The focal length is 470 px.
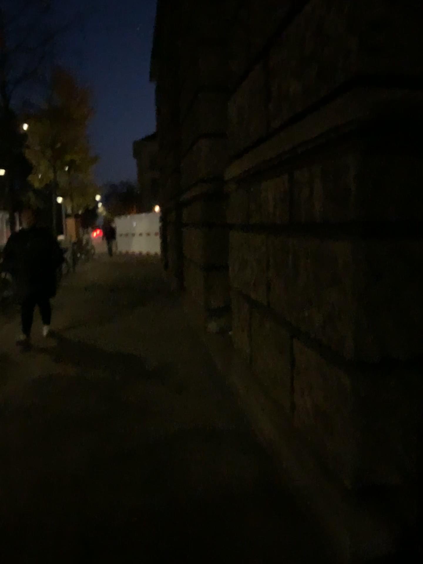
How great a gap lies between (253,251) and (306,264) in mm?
994

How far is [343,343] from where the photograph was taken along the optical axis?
177 cm

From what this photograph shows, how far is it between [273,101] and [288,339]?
1.26 metres

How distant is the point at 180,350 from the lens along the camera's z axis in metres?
4.93

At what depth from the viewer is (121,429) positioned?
312cm

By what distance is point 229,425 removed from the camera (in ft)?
10.3

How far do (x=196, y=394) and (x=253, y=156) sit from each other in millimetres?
1917

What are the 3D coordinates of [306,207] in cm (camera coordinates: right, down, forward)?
(44, -32, 218)

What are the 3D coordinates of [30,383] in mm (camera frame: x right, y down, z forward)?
(-1569, 939, 4125)

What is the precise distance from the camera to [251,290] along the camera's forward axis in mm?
3236

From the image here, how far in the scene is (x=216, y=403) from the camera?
351 centimetres

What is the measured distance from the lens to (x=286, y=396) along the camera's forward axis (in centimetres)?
253

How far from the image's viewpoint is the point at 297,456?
2.37 m

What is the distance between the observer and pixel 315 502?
6.84 feet

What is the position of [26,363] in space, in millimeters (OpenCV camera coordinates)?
(-1845, 879, 4734)
